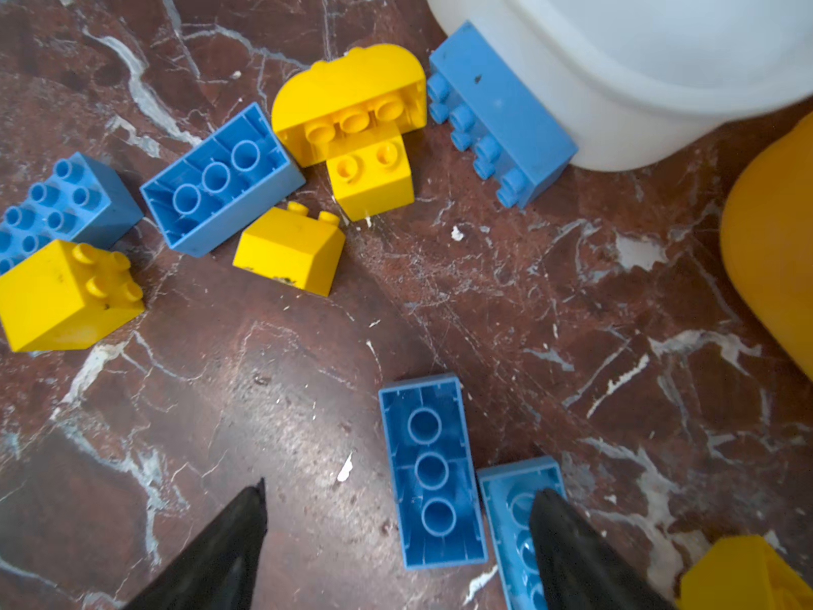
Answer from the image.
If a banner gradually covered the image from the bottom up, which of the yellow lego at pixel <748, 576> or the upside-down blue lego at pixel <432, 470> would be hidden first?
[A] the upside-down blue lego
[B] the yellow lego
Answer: [B]
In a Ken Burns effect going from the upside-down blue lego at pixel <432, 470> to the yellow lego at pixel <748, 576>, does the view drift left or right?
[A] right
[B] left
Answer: [A]
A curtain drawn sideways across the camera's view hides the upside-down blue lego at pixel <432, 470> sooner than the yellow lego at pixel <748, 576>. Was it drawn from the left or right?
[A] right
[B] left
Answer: [B]
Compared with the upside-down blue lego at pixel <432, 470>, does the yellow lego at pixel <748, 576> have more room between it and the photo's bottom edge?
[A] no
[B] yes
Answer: [A]
